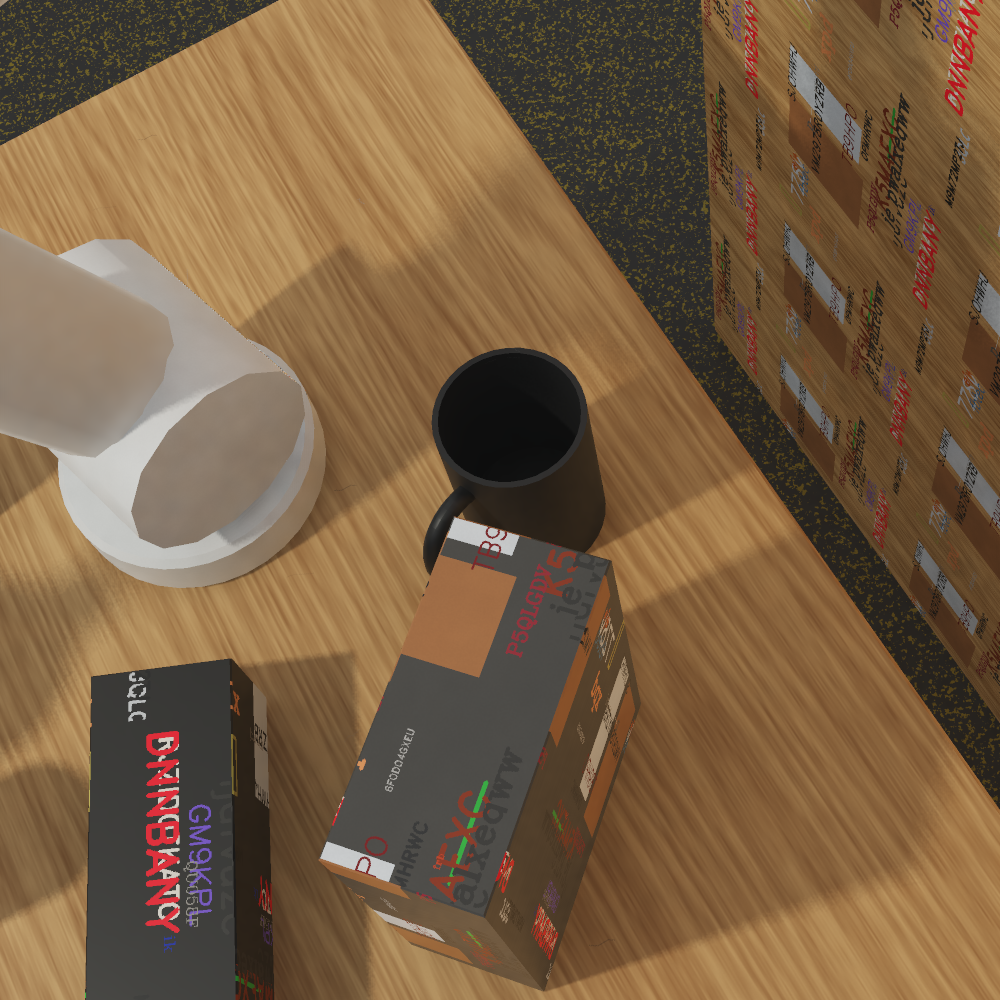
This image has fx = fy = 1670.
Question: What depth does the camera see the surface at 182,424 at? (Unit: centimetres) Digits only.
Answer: 77.3

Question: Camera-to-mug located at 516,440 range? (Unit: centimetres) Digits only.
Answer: 88.7

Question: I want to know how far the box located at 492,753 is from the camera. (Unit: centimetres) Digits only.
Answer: 63.6

